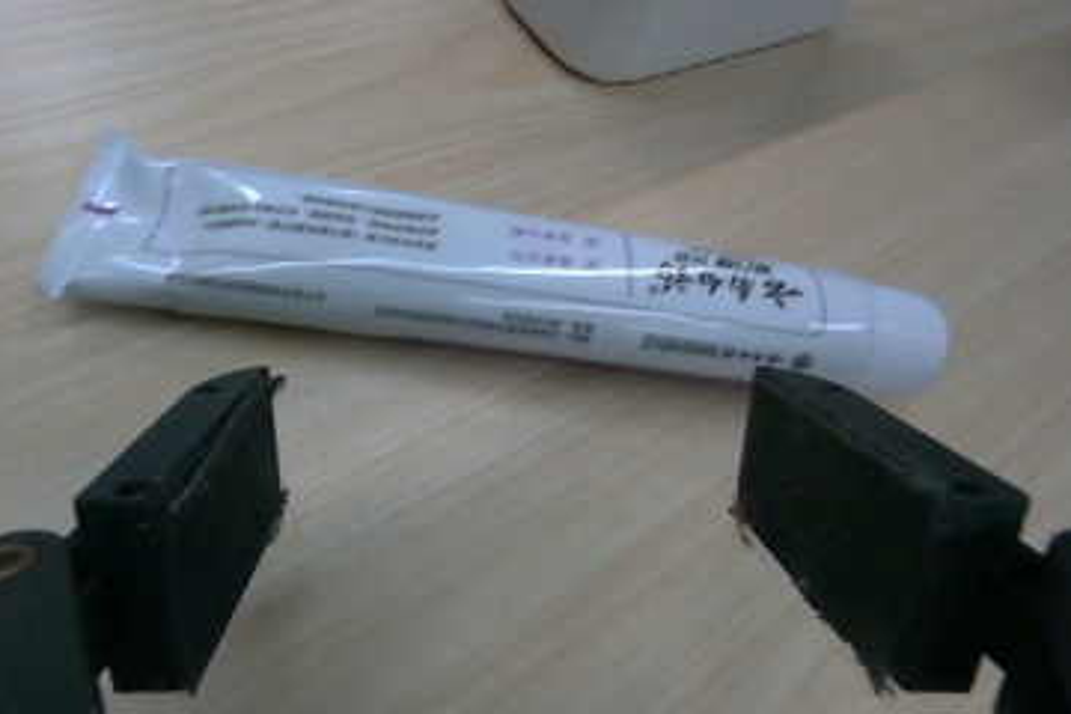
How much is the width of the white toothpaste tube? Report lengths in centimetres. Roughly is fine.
Something like 3cm.

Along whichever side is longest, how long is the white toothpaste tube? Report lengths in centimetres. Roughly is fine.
20cm.

